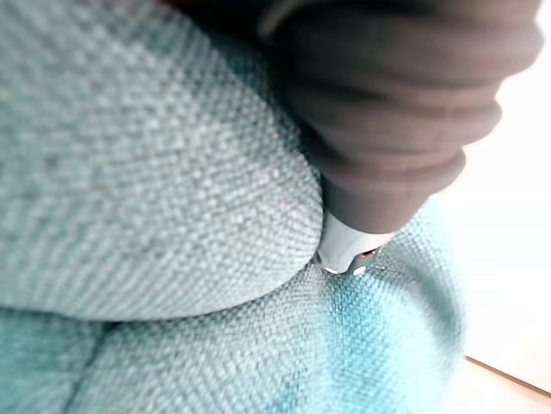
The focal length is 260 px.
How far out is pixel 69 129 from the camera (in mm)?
45

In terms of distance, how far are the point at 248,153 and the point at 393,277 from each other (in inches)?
2.78

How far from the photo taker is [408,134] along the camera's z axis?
5.6 centimetres

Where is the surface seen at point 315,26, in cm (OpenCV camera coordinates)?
(0.7, -3.6, 5.1)

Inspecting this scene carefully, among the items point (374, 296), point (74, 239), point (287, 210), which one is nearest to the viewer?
point (74, 239)

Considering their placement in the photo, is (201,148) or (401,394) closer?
(201,148)

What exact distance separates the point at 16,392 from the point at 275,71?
8.5 cm

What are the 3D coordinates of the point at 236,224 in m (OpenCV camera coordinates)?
(-0.011, 0.003, 0.065)

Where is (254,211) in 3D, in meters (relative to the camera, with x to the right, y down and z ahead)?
(-0.007, -0.001, 0.067)

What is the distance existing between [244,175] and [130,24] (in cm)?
3.4

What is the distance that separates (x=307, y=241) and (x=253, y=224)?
1.7 cm

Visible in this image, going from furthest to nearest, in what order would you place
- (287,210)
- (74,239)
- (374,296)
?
(374,296), (287,210), (74,239)

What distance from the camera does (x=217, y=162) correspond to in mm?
60

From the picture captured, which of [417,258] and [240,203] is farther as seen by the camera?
[417,258]

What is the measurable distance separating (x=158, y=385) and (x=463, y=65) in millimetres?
94

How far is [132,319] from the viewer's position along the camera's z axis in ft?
0.209

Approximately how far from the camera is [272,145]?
6.6 centimetres

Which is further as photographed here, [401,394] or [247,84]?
[401,394]

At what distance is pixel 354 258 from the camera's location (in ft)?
0.270

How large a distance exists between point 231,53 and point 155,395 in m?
0.081

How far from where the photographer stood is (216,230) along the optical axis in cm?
6.2

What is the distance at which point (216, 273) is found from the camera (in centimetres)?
6.6

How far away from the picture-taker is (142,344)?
0.065m
